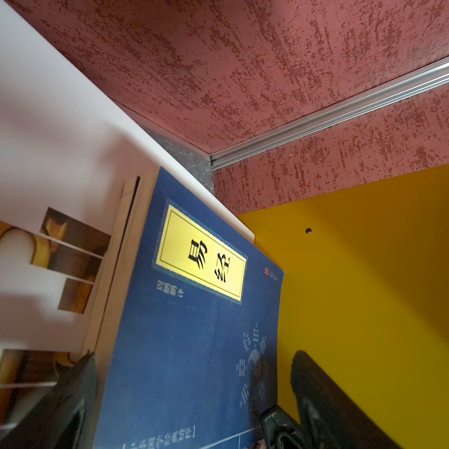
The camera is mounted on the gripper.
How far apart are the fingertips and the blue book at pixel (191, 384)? 4.7 cm
